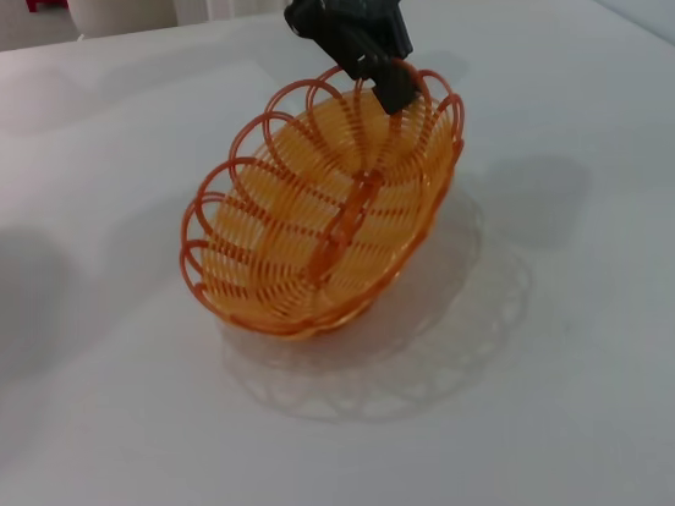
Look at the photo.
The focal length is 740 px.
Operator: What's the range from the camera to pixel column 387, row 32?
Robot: Pixel column 387, row 32 lies at roughly 403 mm from the camera.
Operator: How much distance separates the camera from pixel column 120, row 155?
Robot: Pixel column 120, row 155 sits 520 mm from the camera.
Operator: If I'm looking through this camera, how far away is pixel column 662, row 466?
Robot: From where the picture was taken, pixel column 662, row 466 is about 293 mm away.
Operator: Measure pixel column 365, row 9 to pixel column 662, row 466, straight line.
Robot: The actual distance between pixel column 365, row 9 and pixel column 662, row 466 is close to 259 mm.
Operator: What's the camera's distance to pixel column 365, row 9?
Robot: The camera is separated from pixel column 365, row 9 by 390 mm.
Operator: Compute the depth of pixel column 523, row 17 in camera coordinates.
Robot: Measured from the camera, pixel column 523, row 17 is 686 mm away.
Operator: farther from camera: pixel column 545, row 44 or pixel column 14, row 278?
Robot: Of pixel column 545, row 44 and pixel column 14, row 278, the more remote from the camera is pixel column 545, row 44.
